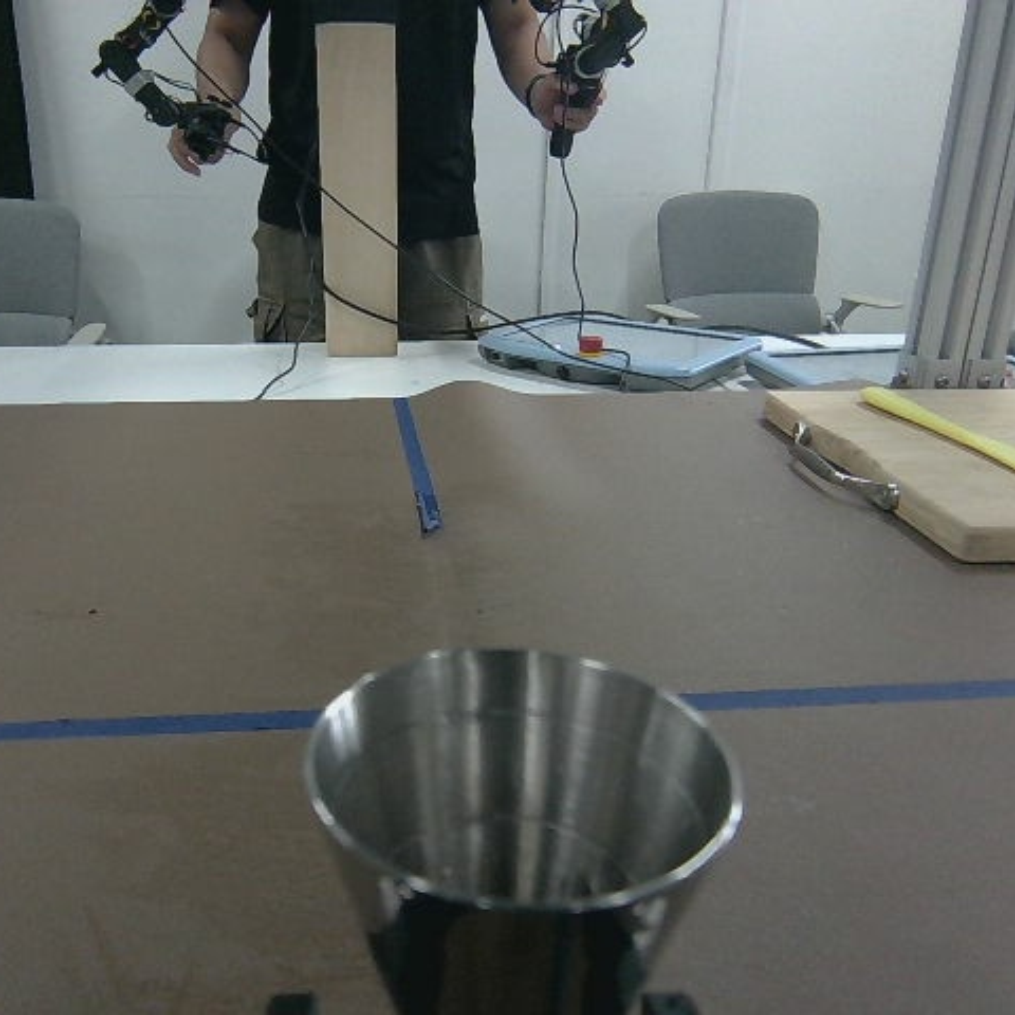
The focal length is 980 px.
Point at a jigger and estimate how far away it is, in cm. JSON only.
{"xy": [519, 815], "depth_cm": 13.8}
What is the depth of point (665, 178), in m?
2.519
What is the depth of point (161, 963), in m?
0.231
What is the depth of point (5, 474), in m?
0.548
